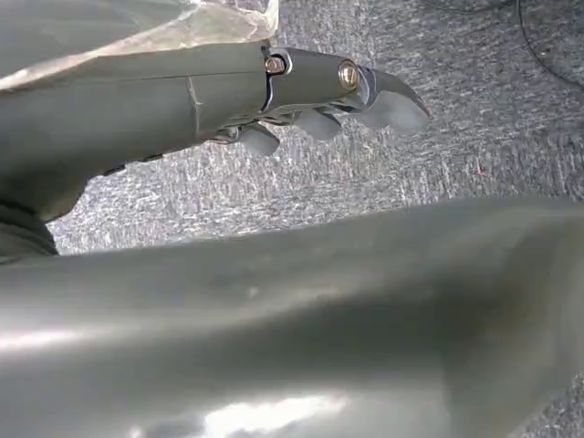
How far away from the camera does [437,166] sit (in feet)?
2.090

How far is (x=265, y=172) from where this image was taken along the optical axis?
30.28 inches

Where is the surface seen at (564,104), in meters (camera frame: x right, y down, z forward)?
(0.403, -0.170, 0.566)

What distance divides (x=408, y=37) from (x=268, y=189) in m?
0.361

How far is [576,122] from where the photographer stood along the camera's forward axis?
22.07 inches

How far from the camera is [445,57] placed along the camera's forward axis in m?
0.634

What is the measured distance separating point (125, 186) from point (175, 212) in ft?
0.519

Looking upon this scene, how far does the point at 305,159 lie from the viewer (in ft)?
2.407

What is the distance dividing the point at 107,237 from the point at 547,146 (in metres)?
0.910

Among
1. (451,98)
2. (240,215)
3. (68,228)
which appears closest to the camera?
(451,98)

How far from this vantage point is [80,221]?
38.65 inches

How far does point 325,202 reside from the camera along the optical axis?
0.716 metres

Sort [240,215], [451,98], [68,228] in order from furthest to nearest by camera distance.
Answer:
[68,228] > [240,215] > [451,98]

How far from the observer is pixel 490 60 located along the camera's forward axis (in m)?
0.606

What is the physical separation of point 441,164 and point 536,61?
0.204m

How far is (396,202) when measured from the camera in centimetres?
66.4

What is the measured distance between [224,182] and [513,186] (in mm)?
525

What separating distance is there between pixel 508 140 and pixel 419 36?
0.226 metres

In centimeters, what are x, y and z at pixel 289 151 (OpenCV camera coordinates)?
(-0.3, -12.6, 74.7)

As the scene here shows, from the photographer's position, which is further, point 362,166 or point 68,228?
point 68,228

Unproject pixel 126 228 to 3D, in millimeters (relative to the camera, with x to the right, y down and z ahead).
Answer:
(-379, 22, 923)

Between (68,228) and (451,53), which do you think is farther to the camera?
(68,228)
